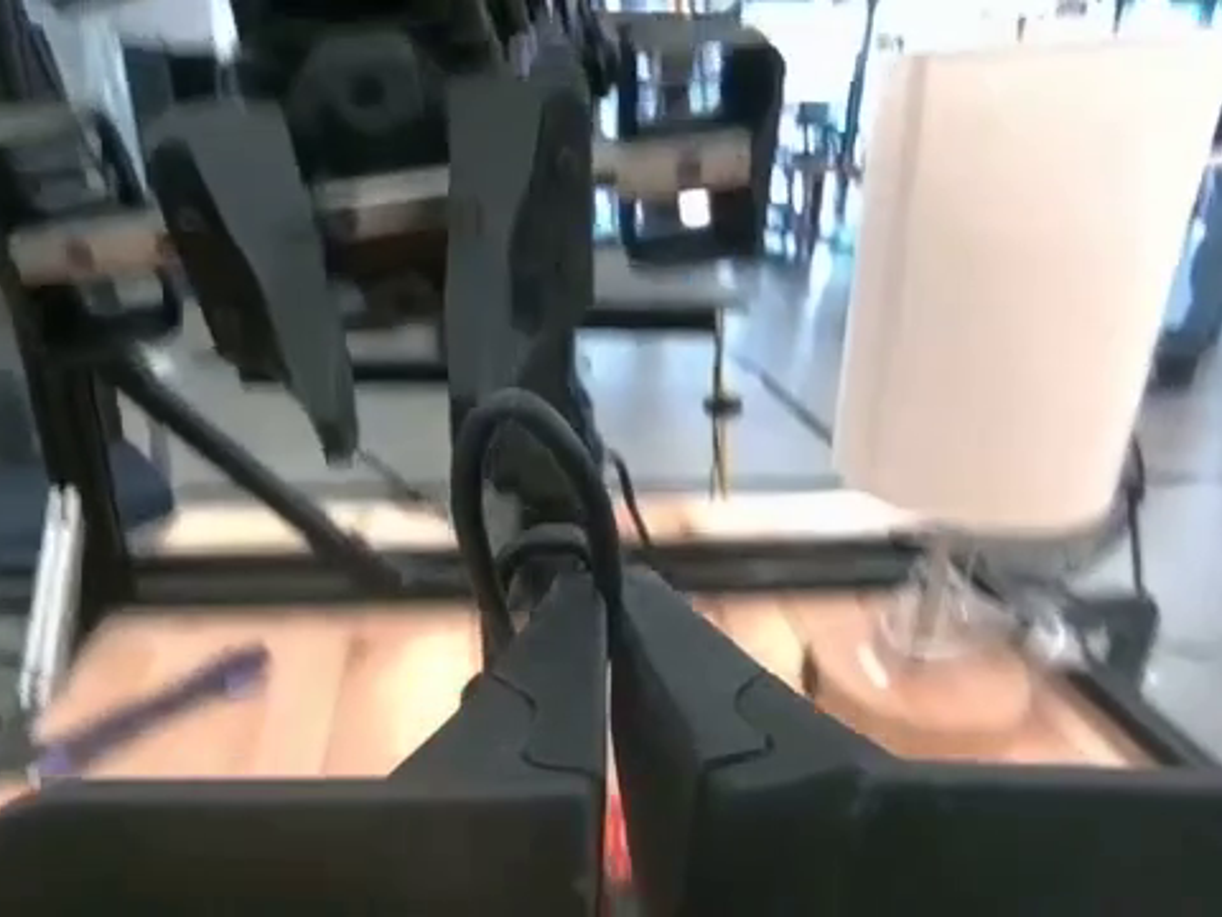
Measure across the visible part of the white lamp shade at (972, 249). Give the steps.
Physical size ~ 15.2 cm
Edges: (864, 215), (1163, 309)
Apparent size = sqrt((1163 - 864)**2 + (309 - 215)**2) = 313 px
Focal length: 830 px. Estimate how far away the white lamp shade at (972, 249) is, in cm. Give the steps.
Distance = focal length * physical size / apparent size = 830 * 15.2 / 313 = 40.3 cm
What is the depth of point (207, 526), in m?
0.784
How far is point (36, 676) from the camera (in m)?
0.572
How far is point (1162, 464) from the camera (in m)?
3.212
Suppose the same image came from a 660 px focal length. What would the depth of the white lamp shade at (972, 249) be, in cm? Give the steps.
Distance = focal length * physical size / apparent size = 660 * 15.2 / 313 = 32.1 cm
